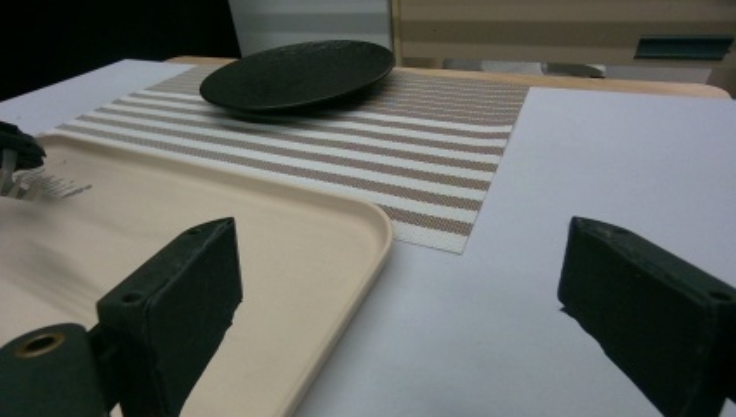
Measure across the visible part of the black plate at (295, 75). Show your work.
Actual span: about 20.0 cm
Edges: (202, 94), (393, 56)
Span in the image = sqrt((393 - 202)^2 + (94 - 56)^2) = 195 px
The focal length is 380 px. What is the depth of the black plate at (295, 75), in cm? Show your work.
Distance = focal length * actual span / span in the image = 380 * 20.0 / 195 = 39.0 cm
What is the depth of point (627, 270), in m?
0.077
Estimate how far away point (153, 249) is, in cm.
22.2
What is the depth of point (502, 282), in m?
0.182
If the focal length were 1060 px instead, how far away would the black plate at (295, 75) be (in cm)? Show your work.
Distance = focal length * actual span / span in the image = 1060 * 20.0 / 195 = 108.7 cm
